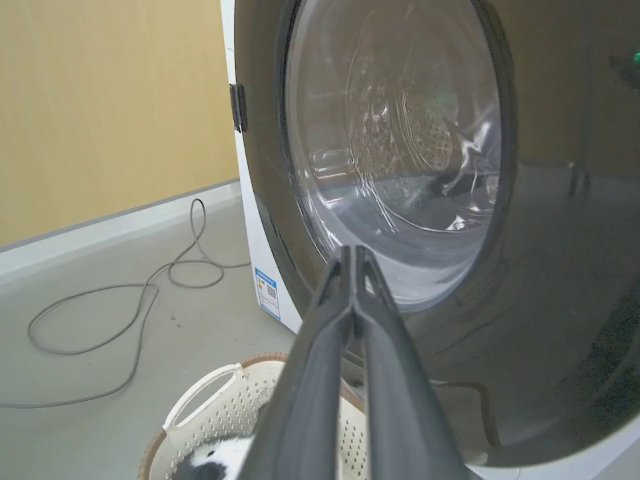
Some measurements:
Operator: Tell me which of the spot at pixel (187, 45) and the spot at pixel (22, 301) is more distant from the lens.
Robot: The spot at pixel (187, 45)
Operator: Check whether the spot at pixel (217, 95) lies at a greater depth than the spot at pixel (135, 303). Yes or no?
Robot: Yes
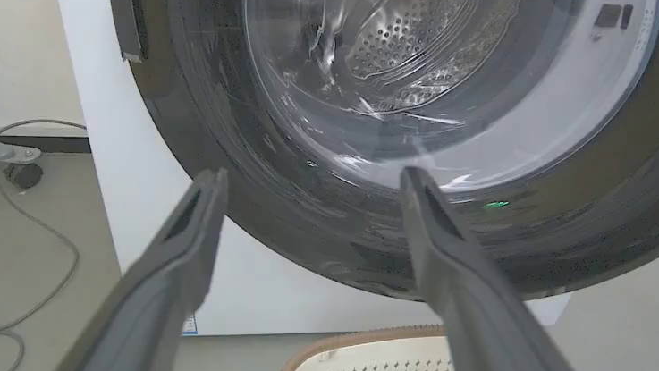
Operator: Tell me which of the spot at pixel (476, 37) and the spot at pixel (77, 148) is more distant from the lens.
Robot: The spot at pixel (77, 148)
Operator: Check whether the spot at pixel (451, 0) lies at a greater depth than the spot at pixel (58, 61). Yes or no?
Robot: No
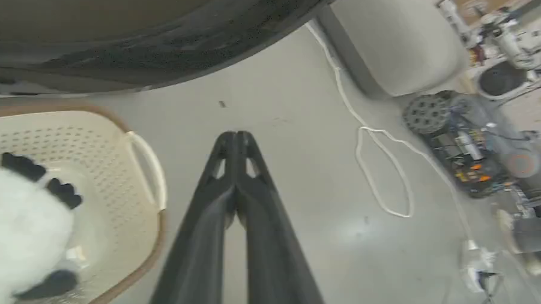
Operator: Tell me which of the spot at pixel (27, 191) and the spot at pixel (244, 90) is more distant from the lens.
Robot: The spot at pixel (244, 90)
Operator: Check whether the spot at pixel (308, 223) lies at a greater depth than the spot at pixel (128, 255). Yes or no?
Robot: Yes
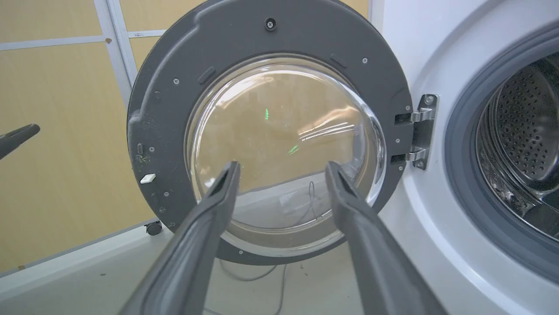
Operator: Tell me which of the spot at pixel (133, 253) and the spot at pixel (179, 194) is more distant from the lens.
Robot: The spot at pixel (133, 253)
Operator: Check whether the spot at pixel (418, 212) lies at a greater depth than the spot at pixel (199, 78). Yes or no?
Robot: Yes
